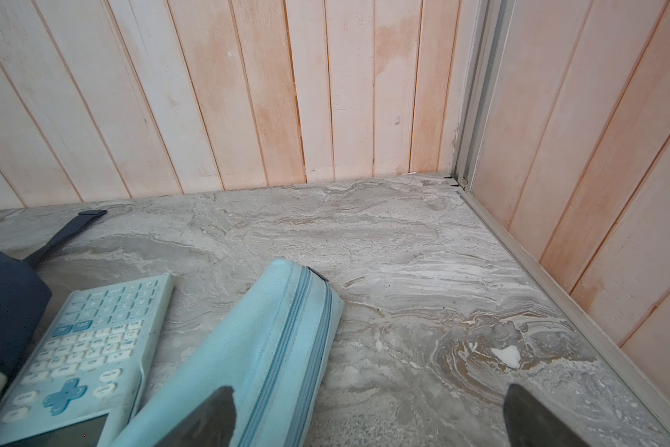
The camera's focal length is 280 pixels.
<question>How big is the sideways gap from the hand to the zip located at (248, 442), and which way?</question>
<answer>left: 58 mm</answer>
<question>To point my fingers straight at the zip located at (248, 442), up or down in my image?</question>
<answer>down</answer>
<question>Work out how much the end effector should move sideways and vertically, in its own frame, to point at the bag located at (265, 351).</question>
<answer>left: 61 mm, down: 43 mm</answer>
